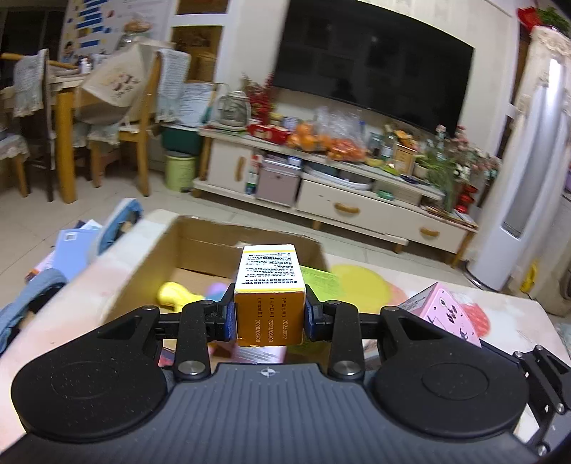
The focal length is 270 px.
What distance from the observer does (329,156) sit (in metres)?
1.420

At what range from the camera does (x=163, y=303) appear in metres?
0.319

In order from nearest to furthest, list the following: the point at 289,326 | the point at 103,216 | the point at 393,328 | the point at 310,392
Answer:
the point at 310,392 → the point at 393,328 → the point at 289,326 → the point at 103,216

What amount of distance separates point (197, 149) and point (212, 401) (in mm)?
1719

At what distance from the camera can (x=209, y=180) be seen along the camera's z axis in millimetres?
1615

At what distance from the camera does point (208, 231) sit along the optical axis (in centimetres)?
37.0

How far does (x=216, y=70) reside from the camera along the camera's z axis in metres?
1.558

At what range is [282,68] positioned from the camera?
1.389m

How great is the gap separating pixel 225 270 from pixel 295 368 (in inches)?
13.16

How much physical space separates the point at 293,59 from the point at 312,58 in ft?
0.374

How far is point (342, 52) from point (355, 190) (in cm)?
85.1

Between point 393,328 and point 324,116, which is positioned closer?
point 393,328

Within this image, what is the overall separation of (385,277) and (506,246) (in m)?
1.694

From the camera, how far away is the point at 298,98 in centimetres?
155.3

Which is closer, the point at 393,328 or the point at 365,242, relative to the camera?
the point at 393,328

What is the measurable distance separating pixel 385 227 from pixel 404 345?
158.8cm

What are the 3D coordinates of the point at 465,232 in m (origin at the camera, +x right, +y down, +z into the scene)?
(1.257, -0.076, 1.470)

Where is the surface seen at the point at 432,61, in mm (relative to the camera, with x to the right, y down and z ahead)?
(961, -1114, 1163)

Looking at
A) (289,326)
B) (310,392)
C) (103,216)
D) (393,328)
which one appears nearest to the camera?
(310,392)

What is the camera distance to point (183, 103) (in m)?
1.543

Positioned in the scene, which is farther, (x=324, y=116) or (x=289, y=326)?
(x=324, y=116)

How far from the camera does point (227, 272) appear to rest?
1.289 feet

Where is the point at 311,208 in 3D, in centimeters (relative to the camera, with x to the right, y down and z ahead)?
(20.6, -20.4, 153.1)
